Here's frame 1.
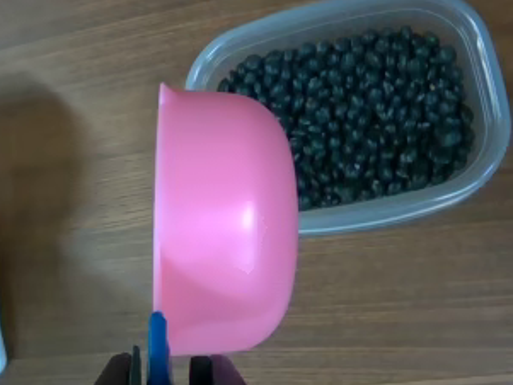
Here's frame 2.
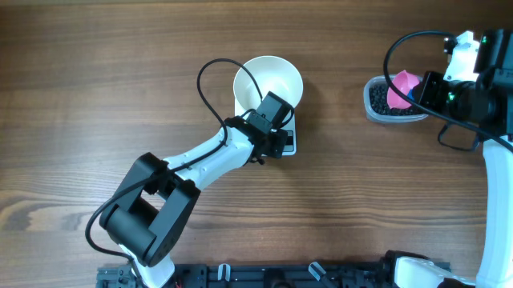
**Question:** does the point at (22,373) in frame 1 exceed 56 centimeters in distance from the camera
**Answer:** No

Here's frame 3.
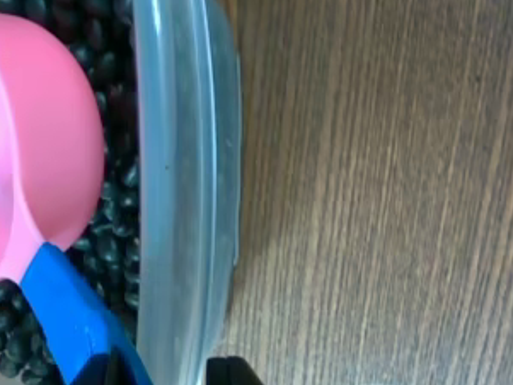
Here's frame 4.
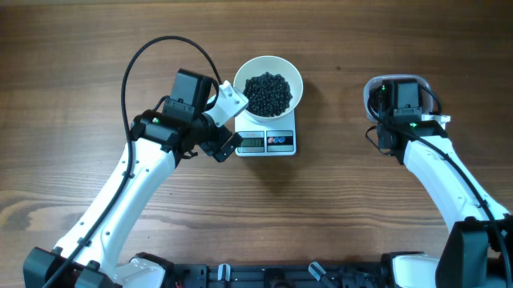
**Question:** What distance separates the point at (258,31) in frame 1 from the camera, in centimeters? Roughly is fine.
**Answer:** 31 centimeters

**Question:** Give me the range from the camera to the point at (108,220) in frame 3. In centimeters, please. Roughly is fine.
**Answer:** 15 centimeters

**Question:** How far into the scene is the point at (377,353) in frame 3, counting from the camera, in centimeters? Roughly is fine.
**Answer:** 17 centimeters

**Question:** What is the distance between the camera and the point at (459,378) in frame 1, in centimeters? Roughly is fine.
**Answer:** 35 centimeters

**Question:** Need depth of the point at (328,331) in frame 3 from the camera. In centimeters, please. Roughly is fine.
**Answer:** 17 centimeters

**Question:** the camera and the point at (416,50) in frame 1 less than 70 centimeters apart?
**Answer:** Yes

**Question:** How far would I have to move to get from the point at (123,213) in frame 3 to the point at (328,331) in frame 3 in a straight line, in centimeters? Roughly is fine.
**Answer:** 7 centimeters

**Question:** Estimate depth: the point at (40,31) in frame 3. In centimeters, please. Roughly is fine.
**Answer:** 14 centimeters

